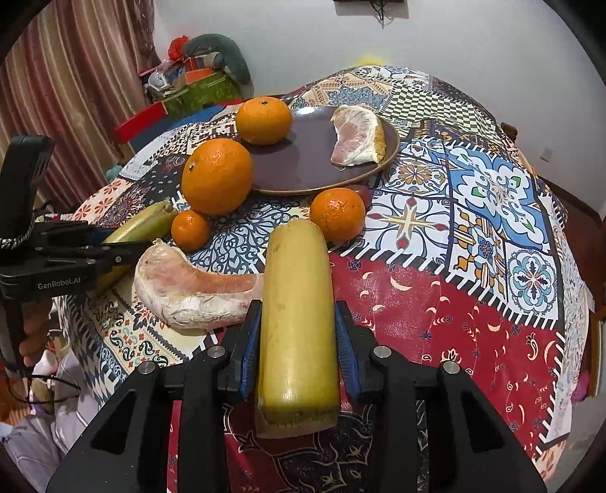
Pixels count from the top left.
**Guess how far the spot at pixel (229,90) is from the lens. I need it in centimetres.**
135.7 centimetres

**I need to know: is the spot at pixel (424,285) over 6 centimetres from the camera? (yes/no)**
yes

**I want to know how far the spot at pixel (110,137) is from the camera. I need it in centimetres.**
117.1 centimetres

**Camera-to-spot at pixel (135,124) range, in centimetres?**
79.2 centimetres

